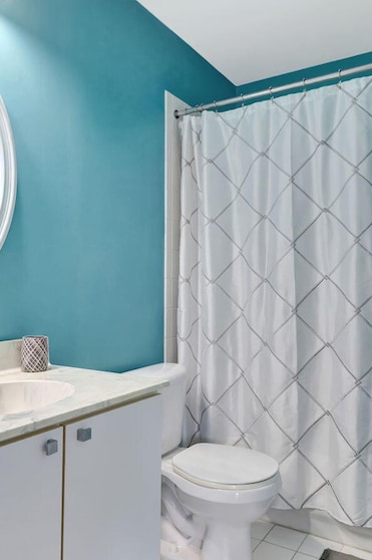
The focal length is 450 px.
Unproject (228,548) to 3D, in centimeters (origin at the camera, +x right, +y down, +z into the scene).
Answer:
(16, 101, 168)

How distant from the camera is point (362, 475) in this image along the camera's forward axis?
181cm

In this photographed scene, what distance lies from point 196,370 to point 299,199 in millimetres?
943

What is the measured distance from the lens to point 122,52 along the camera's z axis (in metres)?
1.94

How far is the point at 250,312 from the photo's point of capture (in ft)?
6.78

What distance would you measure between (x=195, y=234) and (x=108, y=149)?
619 mm

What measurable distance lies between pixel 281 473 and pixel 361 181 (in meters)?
1.30

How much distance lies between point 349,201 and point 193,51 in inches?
47.1

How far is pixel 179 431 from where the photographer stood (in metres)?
1.99

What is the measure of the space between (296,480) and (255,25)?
81.8 inches

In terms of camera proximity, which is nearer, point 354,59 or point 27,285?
point 27,285

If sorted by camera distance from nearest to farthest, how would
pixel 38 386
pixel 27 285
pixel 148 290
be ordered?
pixel 38 386 < pixel 27 285 < pixel 148 290

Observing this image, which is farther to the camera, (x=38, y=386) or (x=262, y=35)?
(x=262, y=35)

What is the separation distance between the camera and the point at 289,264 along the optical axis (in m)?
1.97

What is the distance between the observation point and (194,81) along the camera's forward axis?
94.8 inches

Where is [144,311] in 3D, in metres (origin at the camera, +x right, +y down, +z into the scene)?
(-0.19, 0.15, 2.09)

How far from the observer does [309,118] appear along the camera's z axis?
197 centimetres

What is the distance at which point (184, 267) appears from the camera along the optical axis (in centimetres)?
225

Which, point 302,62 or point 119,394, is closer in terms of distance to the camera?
point 119,394

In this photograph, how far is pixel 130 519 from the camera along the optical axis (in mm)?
1169

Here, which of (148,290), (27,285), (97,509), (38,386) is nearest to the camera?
(97,509)

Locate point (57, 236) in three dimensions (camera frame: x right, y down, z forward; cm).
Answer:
(-45, -15, 163)

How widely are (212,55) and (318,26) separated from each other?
1.88 ft
